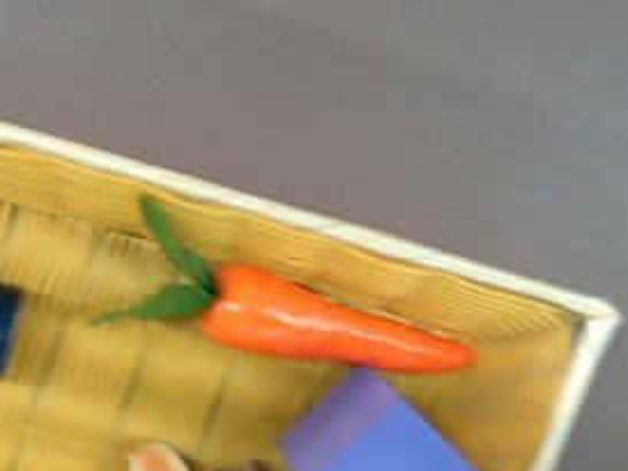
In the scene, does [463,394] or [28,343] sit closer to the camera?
[28,343]

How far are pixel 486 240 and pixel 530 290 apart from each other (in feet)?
0.254

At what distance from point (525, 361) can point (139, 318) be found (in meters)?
0.189

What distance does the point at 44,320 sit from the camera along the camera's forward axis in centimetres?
43.8

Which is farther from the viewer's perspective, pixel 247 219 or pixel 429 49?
pixel 429 49

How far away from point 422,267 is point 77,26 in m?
0.201

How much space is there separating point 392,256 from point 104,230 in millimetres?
144

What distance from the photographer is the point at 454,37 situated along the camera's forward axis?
0.469 m

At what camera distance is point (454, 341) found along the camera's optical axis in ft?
1.537

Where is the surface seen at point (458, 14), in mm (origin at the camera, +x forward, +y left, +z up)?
(468, -69, 108)

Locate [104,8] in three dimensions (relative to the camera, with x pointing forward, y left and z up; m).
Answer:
(0.433, 0.102, 0.111)

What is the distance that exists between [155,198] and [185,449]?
14.7 centimetres

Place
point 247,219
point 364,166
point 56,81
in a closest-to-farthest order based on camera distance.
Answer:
1. point 247,219
2. point 56,81
3. point 364,166

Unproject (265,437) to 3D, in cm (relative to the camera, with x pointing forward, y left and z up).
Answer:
(46.7, 2.6, -10.7)

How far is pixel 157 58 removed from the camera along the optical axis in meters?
0.440

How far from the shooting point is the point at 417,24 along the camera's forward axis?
46.5 centimetres

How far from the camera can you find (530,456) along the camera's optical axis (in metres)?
0.429

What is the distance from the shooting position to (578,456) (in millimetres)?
507

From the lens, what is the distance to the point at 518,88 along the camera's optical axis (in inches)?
18.84

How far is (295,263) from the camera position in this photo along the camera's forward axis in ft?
1.404

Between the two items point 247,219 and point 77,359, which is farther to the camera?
point 77,359

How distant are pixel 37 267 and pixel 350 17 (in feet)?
0.651

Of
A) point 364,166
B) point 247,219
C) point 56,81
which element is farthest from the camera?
point 364,166
